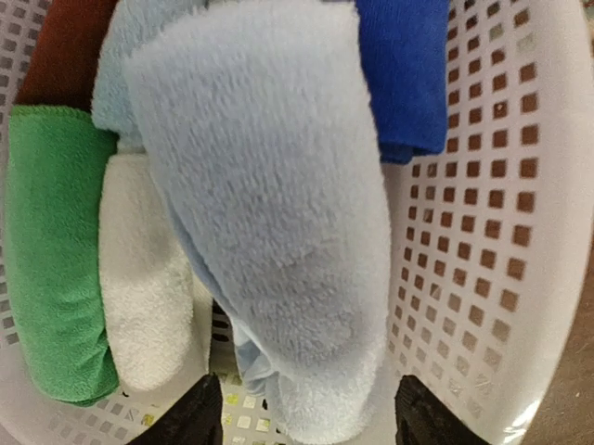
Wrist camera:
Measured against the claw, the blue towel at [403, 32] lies right.
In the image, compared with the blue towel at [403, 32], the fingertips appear lower.
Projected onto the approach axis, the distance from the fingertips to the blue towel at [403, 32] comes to 0.054 metres.
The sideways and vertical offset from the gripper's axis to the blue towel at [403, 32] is 0.035 metres to the right and 0.114 metres up.
